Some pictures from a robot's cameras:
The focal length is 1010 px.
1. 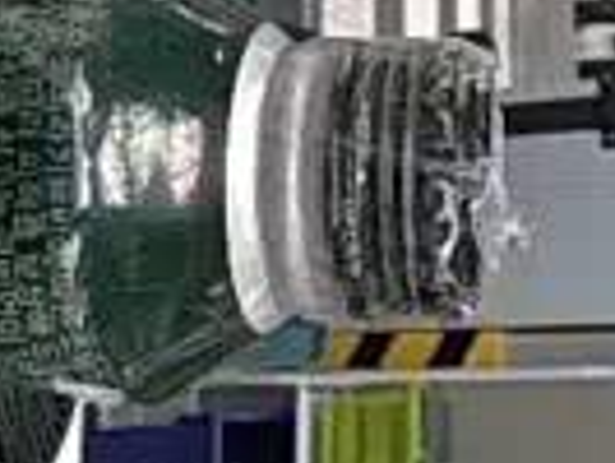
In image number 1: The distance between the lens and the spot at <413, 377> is 1.95 metres.
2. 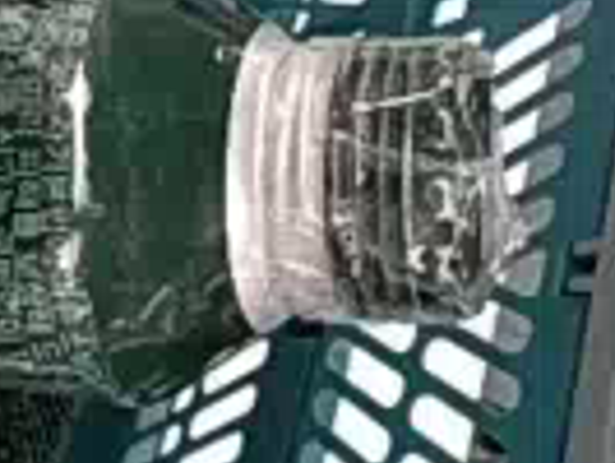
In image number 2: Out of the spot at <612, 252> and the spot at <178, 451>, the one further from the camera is the spot at <178, 451>.
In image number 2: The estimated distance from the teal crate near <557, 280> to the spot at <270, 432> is 0.10 metres.
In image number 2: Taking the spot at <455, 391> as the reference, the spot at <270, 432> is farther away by 0.05 metres.
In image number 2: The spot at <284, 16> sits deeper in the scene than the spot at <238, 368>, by 0.08 metres.
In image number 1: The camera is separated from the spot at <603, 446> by 2.06 metres.
